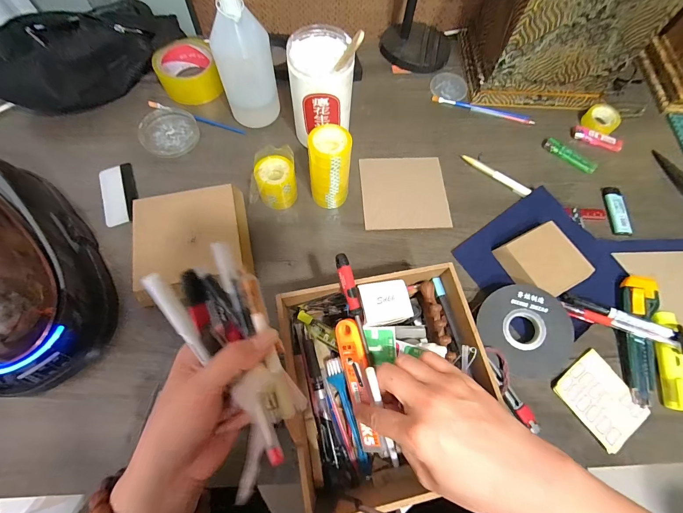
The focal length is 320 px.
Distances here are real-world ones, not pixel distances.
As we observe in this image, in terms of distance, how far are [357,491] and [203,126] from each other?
1.728 ft

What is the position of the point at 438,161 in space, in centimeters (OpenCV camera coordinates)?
(15.1, -14.8, 50.1)

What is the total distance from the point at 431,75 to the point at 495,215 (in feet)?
0.958

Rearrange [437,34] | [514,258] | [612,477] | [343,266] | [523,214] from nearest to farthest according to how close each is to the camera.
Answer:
[343,266]
[514,258]
[523,214]
[437,34]
[612,477]

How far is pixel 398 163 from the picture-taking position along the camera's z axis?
502 mm

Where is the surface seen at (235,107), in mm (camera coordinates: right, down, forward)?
(-161, -226, 489)

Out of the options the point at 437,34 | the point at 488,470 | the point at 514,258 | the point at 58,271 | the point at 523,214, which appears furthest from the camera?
the point at 437,34

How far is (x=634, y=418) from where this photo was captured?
366mm

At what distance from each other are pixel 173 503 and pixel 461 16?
78.9 cm

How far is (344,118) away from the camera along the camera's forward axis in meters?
0.459

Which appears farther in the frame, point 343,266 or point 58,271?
point 58,271

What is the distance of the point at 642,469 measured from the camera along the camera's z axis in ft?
3.275

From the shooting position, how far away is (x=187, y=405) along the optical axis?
21.2cm

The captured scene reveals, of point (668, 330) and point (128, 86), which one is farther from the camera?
point (128, 86)

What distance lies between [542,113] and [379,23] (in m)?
0.342

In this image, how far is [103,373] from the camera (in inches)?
14.64

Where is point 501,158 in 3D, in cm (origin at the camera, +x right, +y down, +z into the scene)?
(25.4, -15.4, 51.0)

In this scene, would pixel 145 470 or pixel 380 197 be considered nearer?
pixel 145 470

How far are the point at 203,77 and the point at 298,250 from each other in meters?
0.326

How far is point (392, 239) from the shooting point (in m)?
0.450

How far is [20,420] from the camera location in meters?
0.345

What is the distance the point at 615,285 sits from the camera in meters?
0.426

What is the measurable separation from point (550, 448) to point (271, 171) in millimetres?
391
